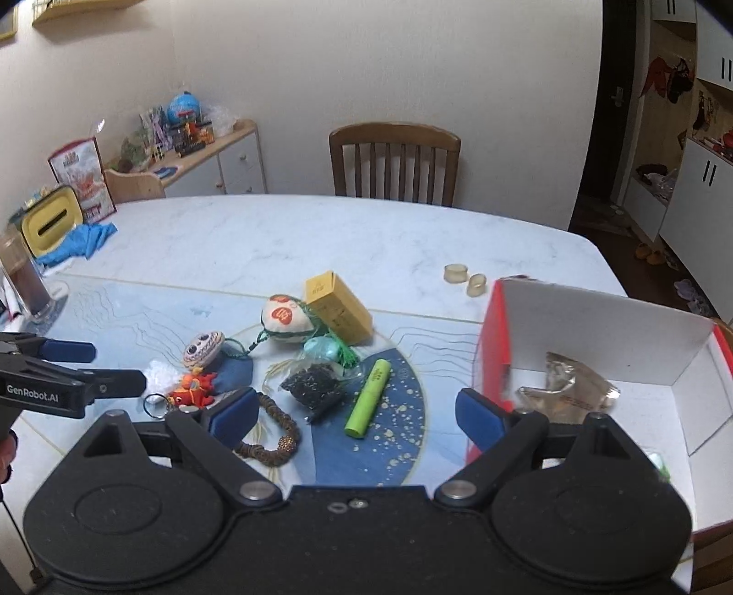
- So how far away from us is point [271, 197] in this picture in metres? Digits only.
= 0.662
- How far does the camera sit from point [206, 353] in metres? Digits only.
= 0.323
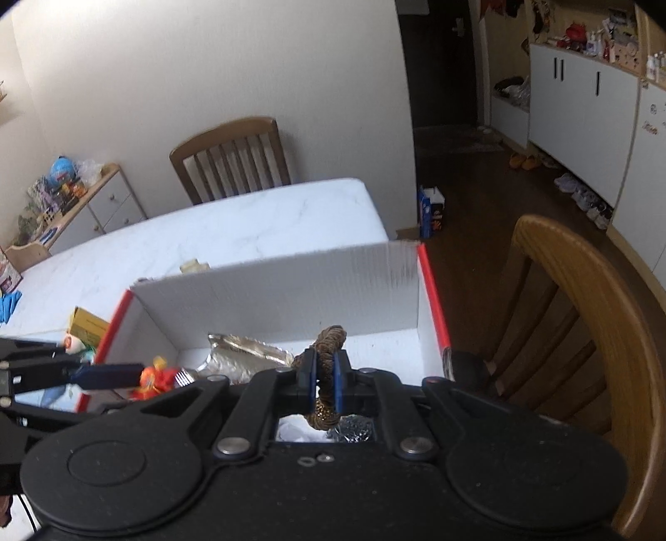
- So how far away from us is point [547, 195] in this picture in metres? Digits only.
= 1.619
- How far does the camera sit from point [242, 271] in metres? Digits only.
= 0.254
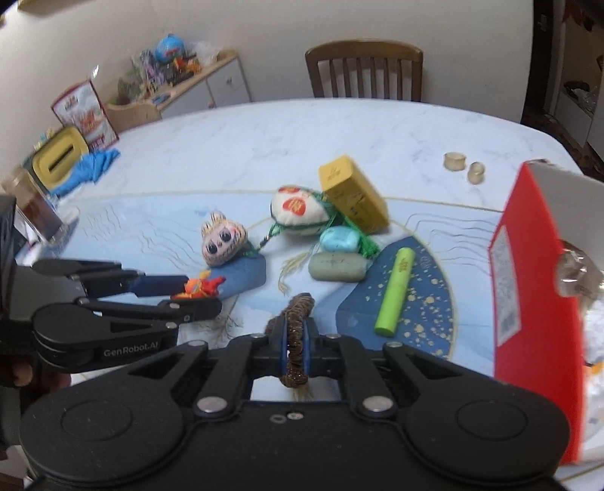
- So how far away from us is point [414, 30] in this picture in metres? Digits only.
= 0.751
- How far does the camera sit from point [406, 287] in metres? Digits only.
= 0.224
